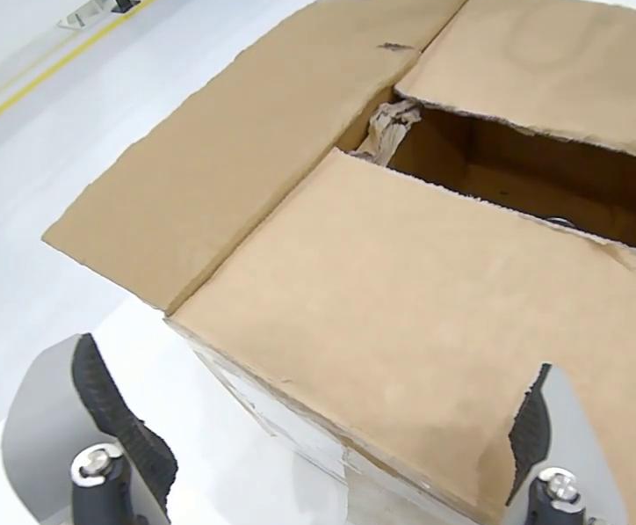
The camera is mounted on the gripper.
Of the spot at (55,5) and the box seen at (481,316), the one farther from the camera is the spot at (55,5).
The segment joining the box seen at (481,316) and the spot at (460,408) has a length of 1.5 in.
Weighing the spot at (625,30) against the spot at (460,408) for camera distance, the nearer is the spot at (460,408).
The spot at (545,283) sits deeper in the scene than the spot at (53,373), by 3.0 in.
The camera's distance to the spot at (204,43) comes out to 88.3 in.
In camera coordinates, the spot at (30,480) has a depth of 2.7 in.
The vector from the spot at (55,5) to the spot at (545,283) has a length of 123.6 in.
